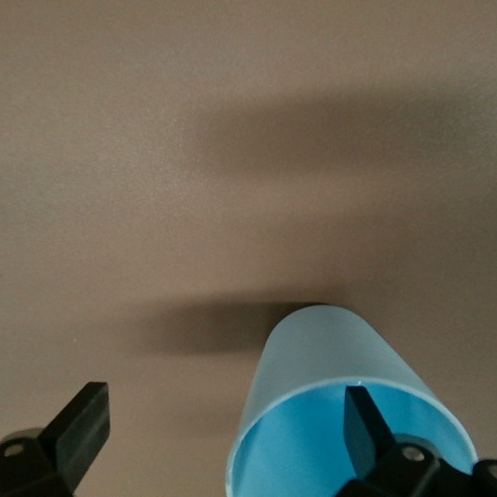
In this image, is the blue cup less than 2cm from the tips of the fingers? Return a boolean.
false
